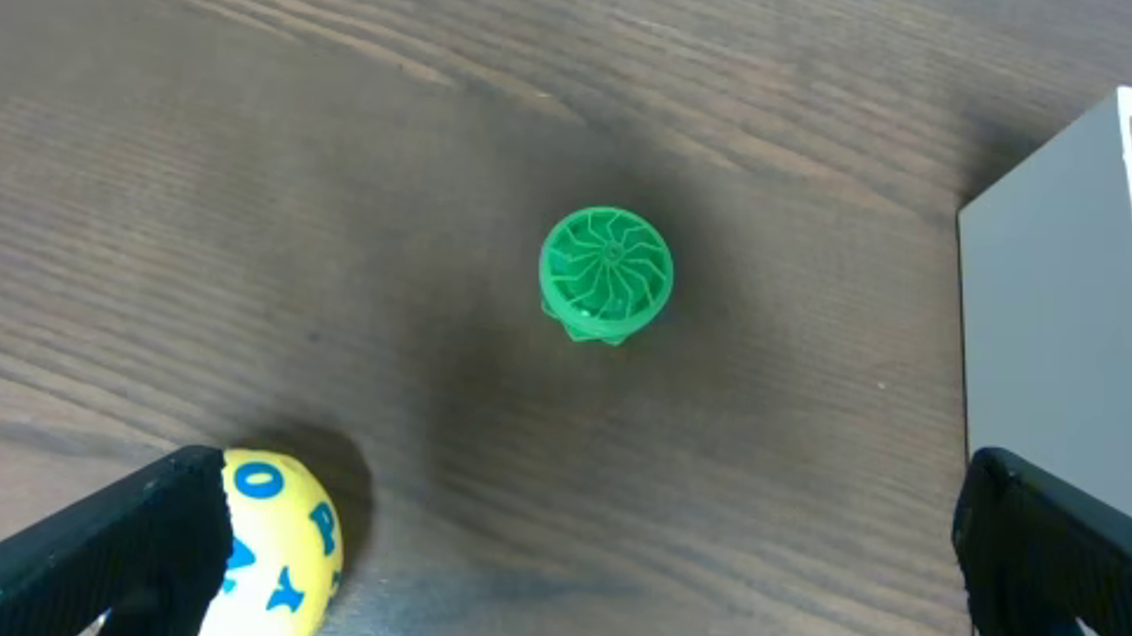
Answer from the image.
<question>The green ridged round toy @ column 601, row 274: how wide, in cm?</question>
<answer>Best guess: 5.4cm.</answer>
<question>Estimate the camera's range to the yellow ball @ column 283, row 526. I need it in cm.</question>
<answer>Depth: 21.2cm.</answer>
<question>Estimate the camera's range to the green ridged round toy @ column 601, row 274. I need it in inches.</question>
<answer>It's roughly 11.5in from the lens.</answer>
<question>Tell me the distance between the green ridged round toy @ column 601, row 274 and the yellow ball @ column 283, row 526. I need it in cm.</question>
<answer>Roughly 13.7cm in a straight line.</answer>
